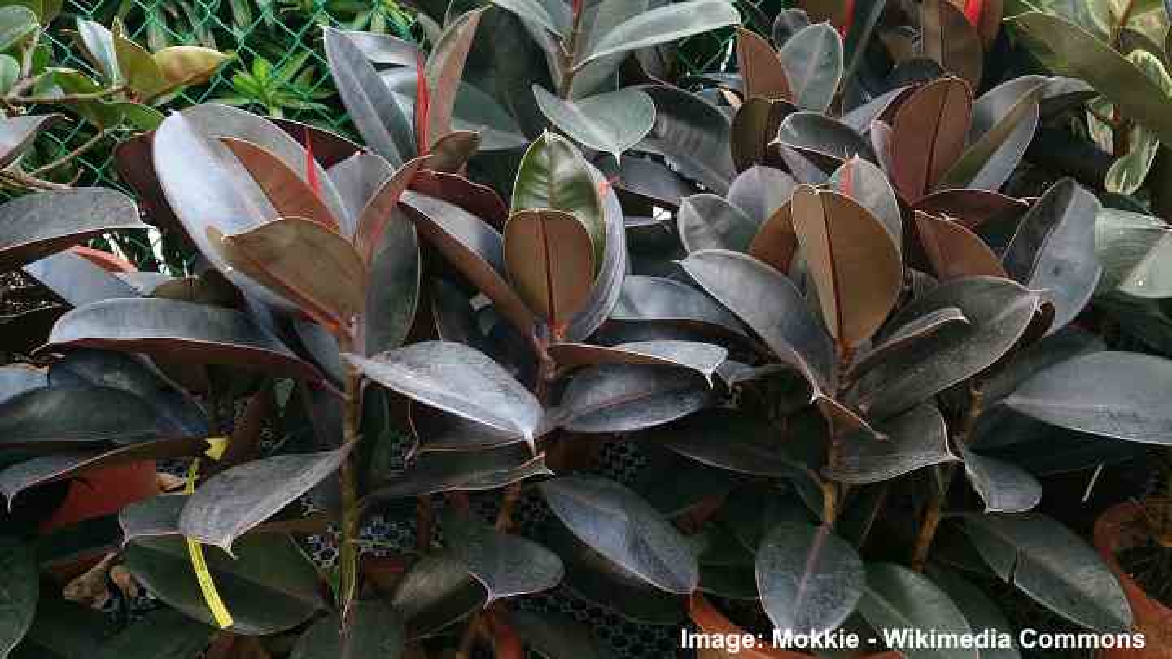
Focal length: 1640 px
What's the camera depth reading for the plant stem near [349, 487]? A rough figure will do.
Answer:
1.4 m
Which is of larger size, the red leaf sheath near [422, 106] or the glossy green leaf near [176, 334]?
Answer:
the glossy green leaf
